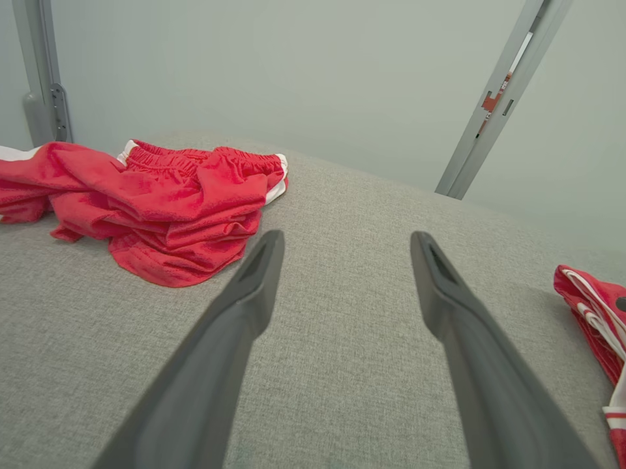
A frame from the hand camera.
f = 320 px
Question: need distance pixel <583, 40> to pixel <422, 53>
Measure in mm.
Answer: 311

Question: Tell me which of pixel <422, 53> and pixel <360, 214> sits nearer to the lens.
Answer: pixel <360, 214>

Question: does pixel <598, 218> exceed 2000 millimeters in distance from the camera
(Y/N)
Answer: N

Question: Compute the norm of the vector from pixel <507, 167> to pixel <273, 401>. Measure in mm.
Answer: 757

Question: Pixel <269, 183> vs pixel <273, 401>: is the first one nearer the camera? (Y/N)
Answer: N

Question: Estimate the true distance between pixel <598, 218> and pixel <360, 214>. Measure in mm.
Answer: 769

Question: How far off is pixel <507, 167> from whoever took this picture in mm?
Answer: 709

